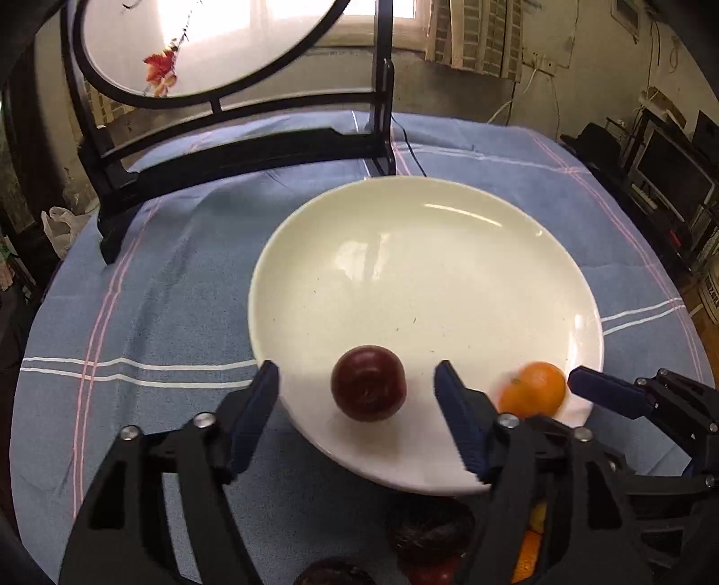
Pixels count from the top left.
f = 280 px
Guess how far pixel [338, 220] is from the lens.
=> About 22.3 cm from the camera.
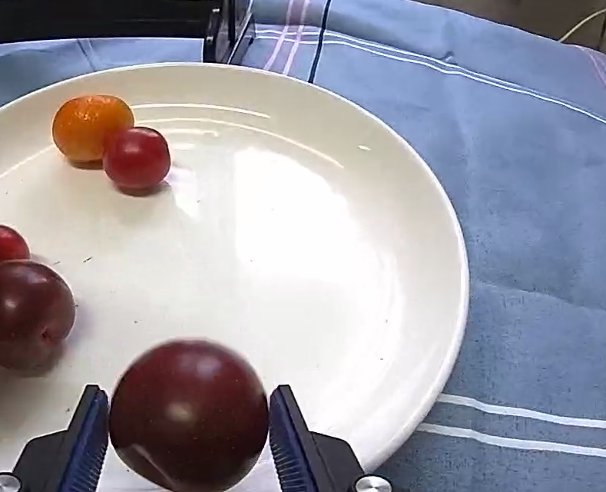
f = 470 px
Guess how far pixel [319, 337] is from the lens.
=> About 17.6 cm from the camera.
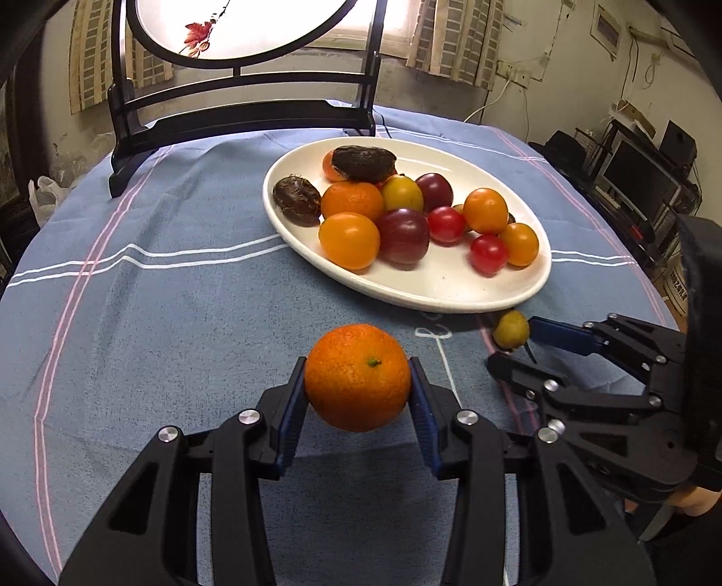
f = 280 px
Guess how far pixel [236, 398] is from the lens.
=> About 12.7 cm from the camera.
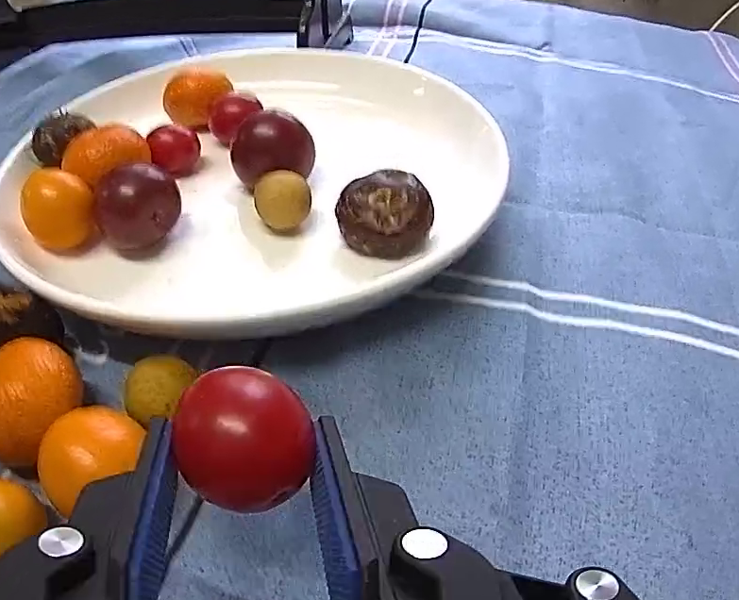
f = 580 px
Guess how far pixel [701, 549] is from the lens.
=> About 15.2 cm from the camera.
